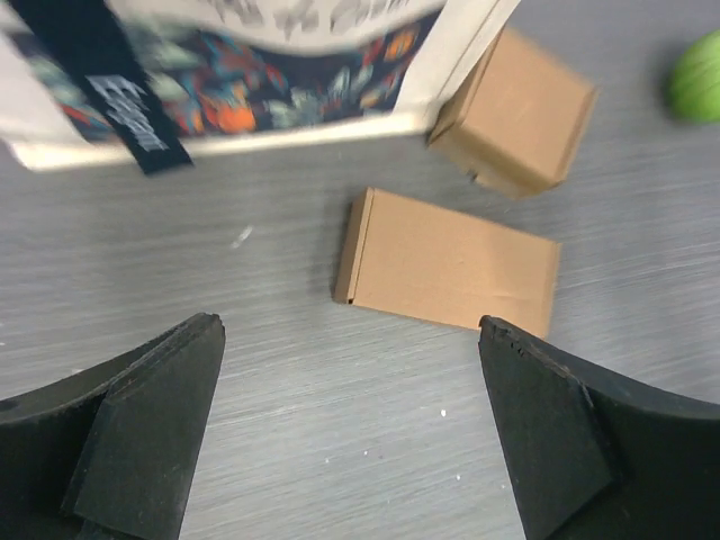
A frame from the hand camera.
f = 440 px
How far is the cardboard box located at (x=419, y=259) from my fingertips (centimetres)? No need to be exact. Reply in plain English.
Distance from the fingertips to the cardboard box located at (x=419, y=259): 21 cm.
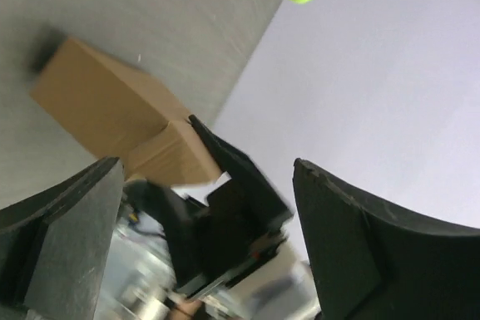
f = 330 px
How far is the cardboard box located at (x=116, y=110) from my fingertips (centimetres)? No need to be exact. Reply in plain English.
Distance from the fingertips to the cardboard box located at (x=116, y=110): 9 cm.
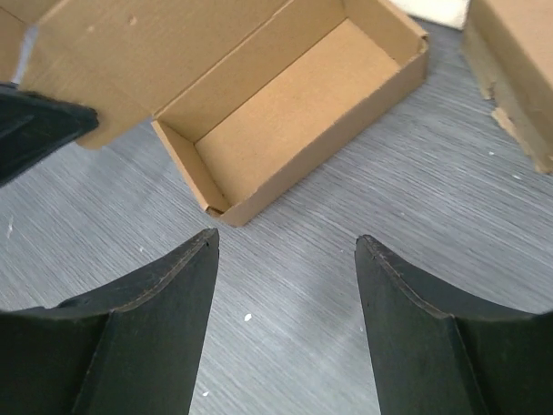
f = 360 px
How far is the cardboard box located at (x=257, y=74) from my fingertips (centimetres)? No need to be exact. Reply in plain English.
Distance from the fingertips to the cardboard box located at (x=257, y=74): 18 cm.
